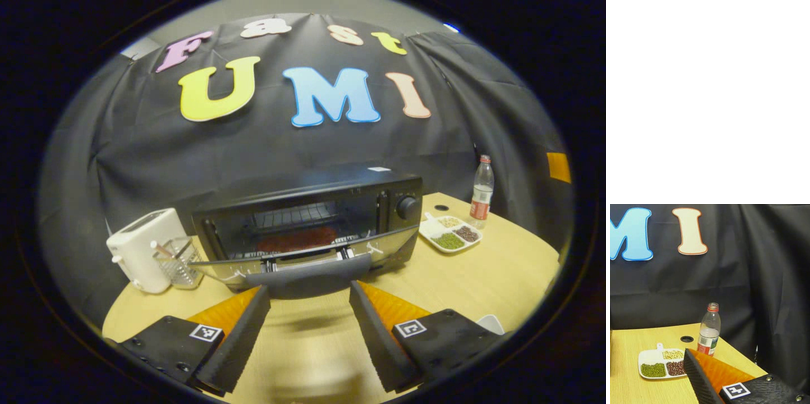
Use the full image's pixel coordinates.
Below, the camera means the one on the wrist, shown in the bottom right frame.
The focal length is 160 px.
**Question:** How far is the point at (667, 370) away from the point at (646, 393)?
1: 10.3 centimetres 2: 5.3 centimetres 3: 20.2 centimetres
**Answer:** 1: 10.3 centimetres

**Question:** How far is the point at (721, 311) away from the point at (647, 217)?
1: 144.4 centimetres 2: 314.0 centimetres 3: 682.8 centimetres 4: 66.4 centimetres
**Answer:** 4: 66.4 centimetres

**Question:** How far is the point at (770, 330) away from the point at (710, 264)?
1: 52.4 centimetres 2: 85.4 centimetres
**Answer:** 1: 52.4 centimetres

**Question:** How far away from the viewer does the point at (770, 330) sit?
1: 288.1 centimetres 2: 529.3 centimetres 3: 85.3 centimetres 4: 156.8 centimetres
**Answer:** 3: 85.3 centimetres

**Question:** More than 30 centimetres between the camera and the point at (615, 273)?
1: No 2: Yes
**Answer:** 2: Yes

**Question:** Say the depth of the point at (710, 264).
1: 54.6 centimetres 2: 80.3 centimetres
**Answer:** 2: 80.3 centimetres

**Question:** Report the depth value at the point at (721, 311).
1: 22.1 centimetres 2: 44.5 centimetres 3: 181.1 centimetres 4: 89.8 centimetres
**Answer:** 4: 89.8 centimetres

